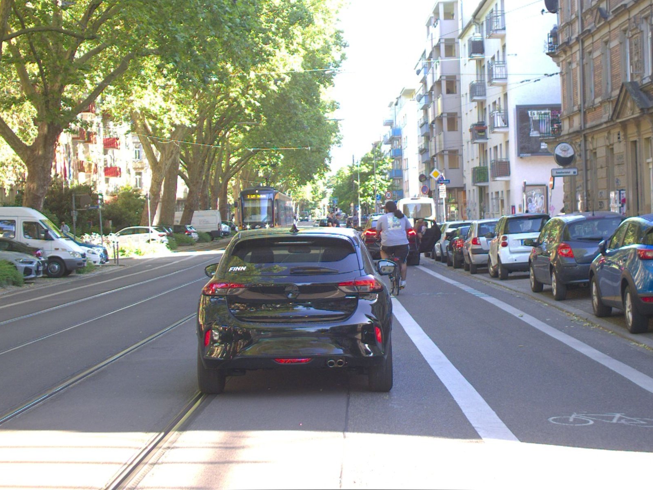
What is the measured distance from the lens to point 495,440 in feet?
32.0

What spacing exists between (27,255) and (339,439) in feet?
114

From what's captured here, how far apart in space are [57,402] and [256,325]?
2.03 metres

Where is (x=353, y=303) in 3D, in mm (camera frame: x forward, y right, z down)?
(11502, 225, 475)

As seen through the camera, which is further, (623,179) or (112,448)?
(623,179)

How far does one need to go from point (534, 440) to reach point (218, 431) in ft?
7.53

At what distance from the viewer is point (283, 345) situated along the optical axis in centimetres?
1132

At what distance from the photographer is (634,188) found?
1908 inches

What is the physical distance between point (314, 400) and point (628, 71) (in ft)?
129

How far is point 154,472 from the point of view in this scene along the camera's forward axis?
8.68 m

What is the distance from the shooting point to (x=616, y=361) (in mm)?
15603

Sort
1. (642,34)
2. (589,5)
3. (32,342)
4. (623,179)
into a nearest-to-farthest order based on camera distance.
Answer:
(32,342) < (642,34) < (623,179) < (589,5)

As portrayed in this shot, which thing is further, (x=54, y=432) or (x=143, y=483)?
(x=54, y=432)

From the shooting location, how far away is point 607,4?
170 ft

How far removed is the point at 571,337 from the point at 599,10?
123 ft

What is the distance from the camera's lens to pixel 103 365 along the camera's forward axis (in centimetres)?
1544

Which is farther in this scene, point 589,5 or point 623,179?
point 589,5

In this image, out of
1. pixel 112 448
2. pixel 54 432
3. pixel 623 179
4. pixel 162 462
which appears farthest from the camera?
pixel 623 179

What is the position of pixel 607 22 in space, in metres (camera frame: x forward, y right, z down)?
(50.77, 10.25, -8.04)

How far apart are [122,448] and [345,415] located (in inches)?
84.4

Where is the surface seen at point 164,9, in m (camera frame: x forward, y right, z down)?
(38.96, -4.51, -6.51)

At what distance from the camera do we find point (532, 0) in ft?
248

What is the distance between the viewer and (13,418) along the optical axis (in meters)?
11.4
